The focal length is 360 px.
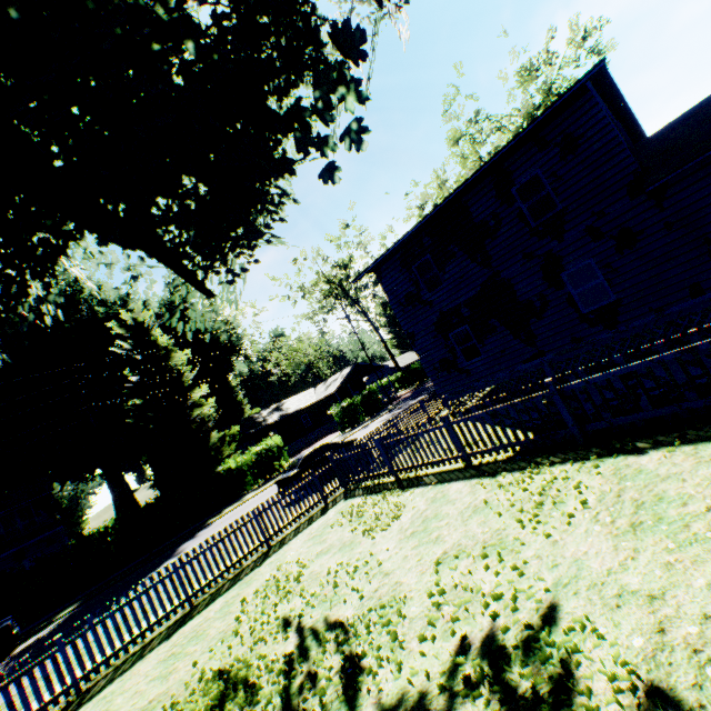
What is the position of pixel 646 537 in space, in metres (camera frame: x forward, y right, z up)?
(4.29, 3.50, -2.19)

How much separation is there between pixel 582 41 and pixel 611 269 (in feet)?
102

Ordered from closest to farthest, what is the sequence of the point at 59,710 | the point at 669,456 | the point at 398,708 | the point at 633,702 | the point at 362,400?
1. the point at 633,702
2. the point at 398,708
3. the point at 669,456
4. the point at 59,710
5. the point at 362,400

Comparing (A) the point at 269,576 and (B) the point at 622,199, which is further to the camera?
(B) the point at 622,199

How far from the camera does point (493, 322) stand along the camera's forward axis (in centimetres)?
1447

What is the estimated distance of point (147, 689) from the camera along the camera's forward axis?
21.5 ft

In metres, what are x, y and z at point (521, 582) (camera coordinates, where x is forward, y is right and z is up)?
(4.57, 2.13, -2.92)

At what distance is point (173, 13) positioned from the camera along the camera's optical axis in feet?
19.7

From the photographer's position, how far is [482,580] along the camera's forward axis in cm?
486

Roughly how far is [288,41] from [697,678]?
10.7 meters

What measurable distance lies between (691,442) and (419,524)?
4965mm

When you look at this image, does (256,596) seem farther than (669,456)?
Yes

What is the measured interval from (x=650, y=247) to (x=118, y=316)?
47250 millimetres

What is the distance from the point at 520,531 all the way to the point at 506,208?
1142 cm

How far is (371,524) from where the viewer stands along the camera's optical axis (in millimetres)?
8906

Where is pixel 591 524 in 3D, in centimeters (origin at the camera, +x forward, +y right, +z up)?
(496, 330, -237)

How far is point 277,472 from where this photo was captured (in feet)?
101

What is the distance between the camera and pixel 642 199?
10523 millimetres

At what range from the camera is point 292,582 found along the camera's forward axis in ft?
26.0

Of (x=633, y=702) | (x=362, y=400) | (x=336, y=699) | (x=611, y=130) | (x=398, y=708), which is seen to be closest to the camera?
(x=633, y=702)

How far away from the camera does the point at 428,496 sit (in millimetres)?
8914

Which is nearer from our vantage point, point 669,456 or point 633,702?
point 633,702

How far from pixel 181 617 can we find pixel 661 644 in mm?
10319
